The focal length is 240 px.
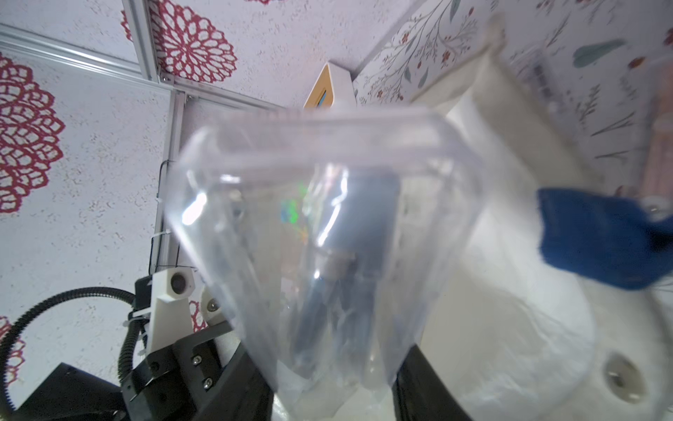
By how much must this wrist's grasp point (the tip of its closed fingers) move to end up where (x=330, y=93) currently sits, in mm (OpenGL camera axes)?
(-7, 293, -441)

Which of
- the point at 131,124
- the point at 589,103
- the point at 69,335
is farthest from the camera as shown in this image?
the point at 131,124

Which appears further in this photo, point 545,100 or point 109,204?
point 109,204

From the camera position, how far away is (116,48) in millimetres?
506

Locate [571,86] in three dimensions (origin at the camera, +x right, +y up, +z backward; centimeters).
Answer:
(22.8, 10.8, -22.4)

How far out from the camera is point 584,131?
21.4cm

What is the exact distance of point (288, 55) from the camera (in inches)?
21.44

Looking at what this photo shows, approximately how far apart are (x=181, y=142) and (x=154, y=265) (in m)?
0.284

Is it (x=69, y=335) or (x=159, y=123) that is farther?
(x=159, y=123)

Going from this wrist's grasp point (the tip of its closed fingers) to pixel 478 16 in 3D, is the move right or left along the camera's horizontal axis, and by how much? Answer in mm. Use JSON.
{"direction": "right", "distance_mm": 191}

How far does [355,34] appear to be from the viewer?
0.499 metres

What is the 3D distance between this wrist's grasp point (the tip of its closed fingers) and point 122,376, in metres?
0.228

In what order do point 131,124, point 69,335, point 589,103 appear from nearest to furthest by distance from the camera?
point 589,103 → point 69,335 → point 131,124

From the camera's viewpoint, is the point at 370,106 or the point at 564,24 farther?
the point at 370,106

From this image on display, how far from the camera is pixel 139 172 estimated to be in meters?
0.546

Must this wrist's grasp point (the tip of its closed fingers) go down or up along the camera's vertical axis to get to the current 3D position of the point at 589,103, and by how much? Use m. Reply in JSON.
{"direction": "up", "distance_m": 0.139}

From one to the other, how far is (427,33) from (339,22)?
185mm

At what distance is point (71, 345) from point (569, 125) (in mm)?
833

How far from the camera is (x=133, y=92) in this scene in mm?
561

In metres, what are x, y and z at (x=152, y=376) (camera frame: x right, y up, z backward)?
(-0.148, -0.128, -0.192)

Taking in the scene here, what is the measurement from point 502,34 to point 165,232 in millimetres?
674

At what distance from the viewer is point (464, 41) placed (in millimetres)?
323

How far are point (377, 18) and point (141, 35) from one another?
45.9 centimetres

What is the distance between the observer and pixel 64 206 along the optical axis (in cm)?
47.9

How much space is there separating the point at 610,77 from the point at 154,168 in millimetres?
758

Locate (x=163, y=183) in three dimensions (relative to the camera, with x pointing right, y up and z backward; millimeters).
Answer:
(-404, 54, -560)

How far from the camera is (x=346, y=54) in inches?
21.49
